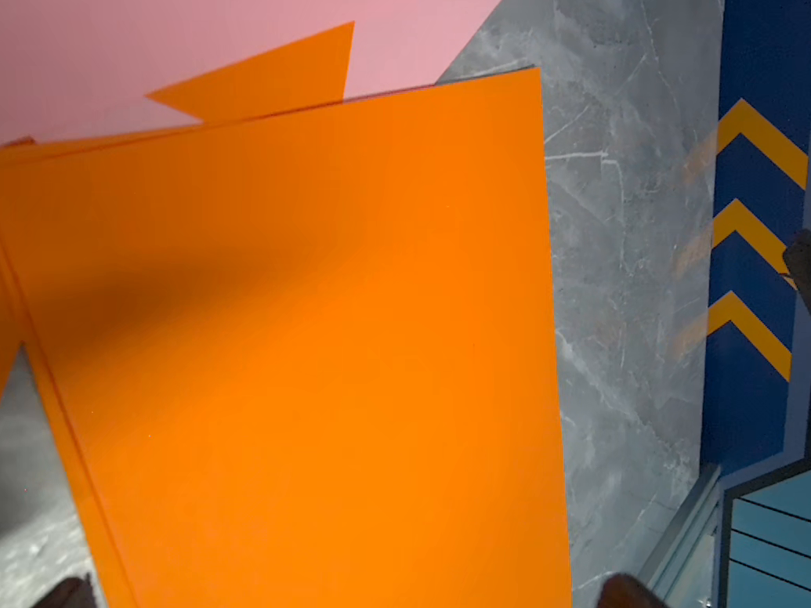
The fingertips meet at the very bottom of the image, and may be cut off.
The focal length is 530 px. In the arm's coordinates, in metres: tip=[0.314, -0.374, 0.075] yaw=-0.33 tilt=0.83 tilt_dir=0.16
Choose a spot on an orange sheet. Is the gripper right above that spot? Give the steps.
Orange sheet: pixel (286, 284)
Spot straight below the gripper: (198, 497)
Error right in the image ~ 0.028 m
Error up in the image ~ 0.050 m
Image right, in the arm's axes = (cos(yaw), sin(yaw)) = (cos(-0.33), sin(-0.33)) = (0.946, -0.324)
Image up, in the arm's axes = (-sin(yaw), cos(yaw)) = (0.324, 0.946)
Move = error right * image right + error up * image up = 0.028 * (0.946, -0.324) + 0.050 * (0.324, 0.946) = (0.043, 0.038) m
Goal = tip + move = (0.314, -0.374) + (0.043, 0.038) = (0.357, -0.336) m
Distance to move = sqrt(0.043**2 + 0.038**2) = 0.057 m
Lined up (within 0.02 m)? 0.057 >= 0.02, so no
